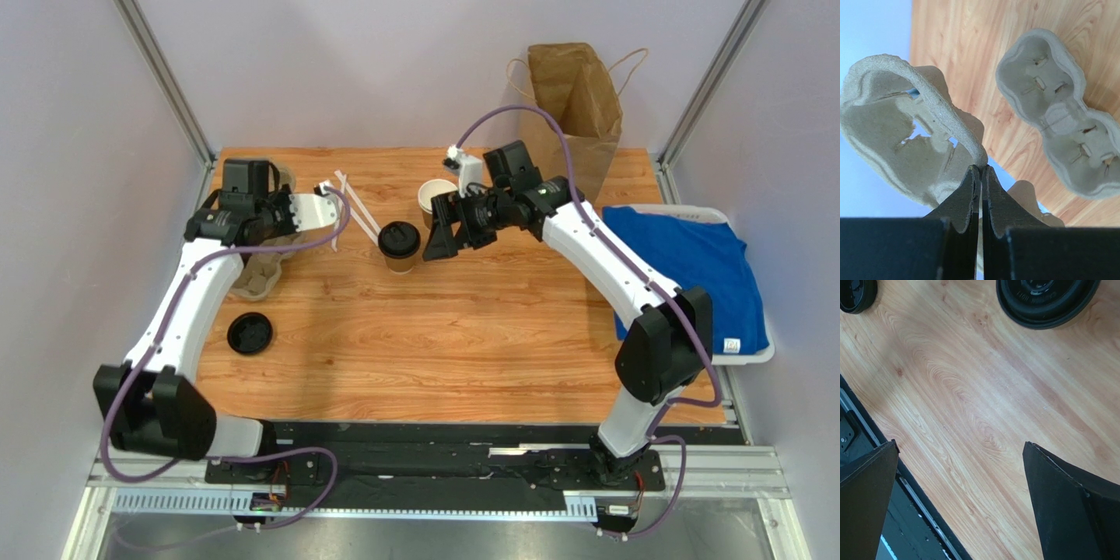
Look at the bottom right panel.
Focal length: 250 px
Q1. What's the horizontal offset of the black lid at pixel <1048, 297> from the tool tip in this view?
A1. For the black lid at pixel <1048, 297>: 7.2 cm to the right.

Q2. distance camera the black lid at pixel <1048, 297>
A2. It's about 20.5 cm away.

